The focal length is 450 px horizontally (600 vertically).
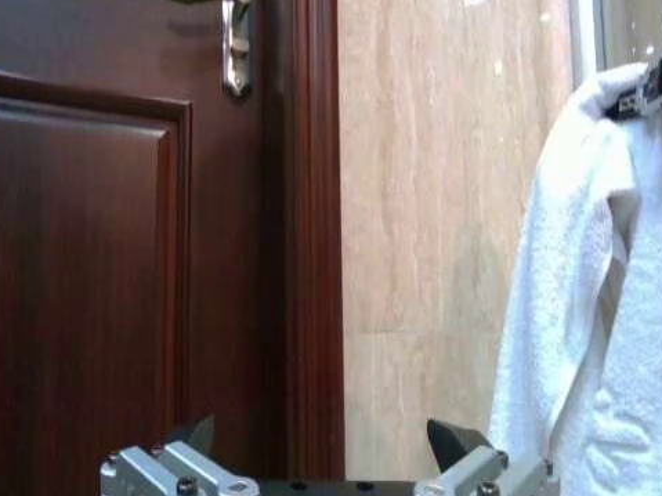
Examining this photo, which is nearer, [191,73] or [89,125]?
[89,125]

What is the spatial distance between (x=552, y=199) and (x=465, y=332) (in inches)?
9.41

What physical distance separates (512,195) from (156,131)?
576 millimetres

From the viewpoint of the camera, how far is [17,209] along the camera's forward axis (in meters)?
0.56

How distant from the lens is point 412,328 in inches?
26.41

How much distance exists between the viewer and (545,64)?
85.8 cm

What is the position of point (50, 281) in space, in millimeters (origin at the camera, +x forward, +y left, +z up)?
(571, 370, -32)

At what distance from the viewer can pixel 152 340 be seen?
615 millimetres

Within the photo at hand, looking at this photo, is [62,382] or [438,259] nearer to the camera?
[62,382]

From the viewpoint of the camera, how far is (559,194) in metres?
0.51

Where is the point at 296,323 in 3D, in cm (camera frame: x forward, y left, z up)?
(60.0, 4.6, -7.6)

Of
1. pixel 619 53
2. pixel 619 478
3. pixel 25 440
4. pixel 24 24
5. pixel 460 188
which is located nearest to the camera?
pixel 619 478

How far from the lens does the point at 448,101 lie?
2.474 feet

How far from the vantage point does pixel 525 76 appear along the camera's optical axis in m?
0.83

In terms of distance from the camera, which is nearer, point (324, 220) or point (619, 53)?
point (324, 220)

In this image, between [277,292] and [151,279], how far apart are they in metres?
0.18

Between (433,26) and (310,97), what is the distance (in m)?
0.26

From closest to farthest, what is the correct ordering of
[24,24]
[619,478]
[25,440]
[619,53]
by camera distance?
[619,478], [25,440], [24,24], [619,53]

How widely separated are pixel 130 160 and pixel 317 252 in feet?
0.94

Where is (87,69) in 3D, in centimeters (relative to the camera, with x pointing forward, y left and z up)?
(62.0, 34.0, 18.8)

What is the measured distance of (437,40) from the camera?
761 mm

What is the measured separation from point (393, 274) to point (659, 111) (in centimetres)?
33.0

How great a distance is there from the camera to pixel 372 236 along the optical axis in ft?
2.18
